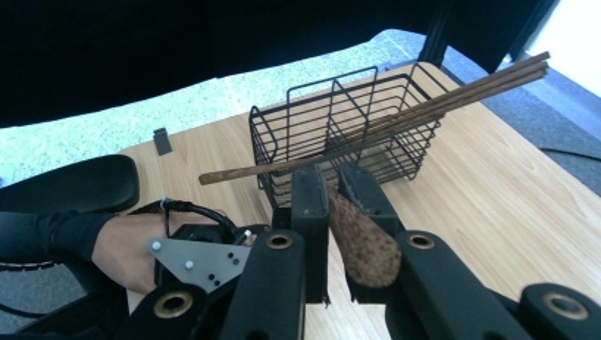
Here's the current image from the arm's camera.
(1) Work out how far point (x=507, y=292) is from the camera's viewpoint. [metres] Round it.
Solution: approx. 0.35 m
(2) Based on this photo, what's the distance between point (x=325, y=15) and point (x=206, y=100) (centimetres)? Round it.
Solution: approx. 67 cm
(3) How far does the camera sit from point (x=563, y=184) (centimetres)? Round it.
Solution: approx. 44 cm
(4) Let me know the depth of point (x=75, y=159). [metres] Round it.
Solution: approx. 1.33 m
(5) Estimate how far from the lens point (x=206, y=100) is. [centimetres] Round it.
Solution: approx. 152 cm
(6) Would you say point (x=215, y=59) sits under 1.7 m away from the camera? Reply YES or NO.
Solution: YES
